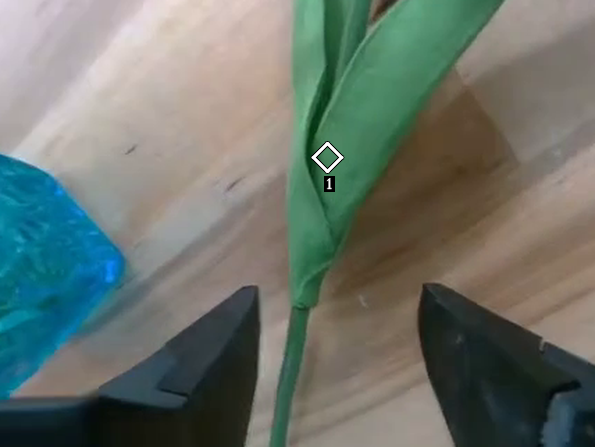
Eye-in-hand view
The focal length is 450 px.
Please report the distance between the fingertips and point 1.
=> 3.7 centimeters
